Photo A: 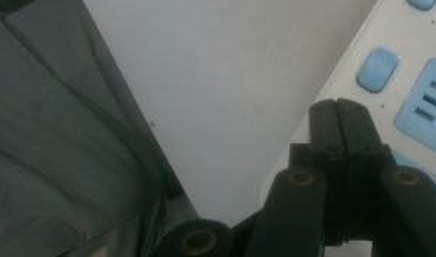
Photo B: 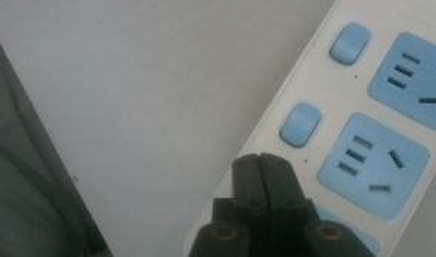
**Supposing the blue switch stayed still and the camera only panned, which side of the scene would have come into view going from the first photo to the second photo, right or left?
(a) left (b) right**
b

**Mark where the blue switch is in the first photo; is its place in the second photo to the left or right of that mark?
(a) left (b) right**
a

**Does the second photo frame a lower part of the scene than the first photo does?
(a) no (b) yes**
a

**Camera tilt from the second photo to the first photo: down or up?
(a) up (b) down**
b

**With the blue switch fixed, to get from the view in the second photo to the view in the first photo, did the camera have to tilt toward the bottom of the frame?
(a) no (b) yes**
b

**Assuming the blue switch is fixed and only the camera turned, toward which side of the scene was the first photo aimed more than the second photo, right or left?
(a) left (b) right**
a

